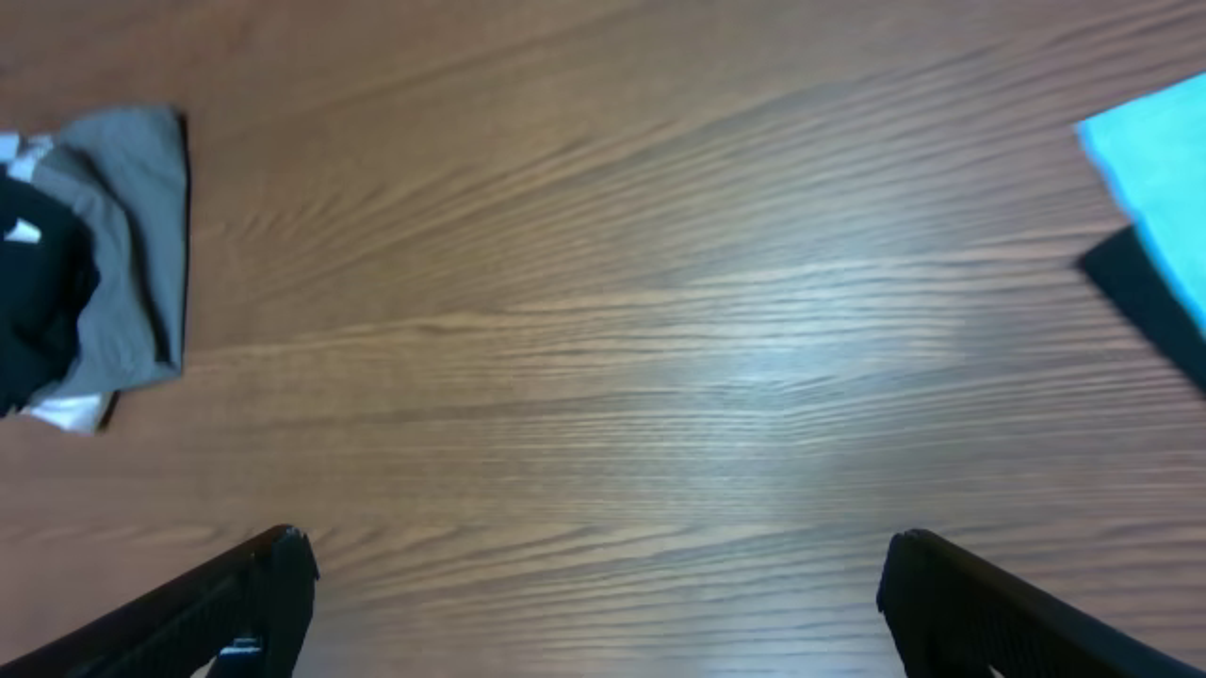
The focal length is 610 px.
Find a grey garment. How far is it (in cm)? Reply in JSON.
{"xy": [115, 166], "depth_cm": 59.4}
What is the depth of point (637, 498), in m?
0.420
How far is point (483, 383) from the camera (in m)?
0.469
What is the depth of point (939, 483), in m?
0.358
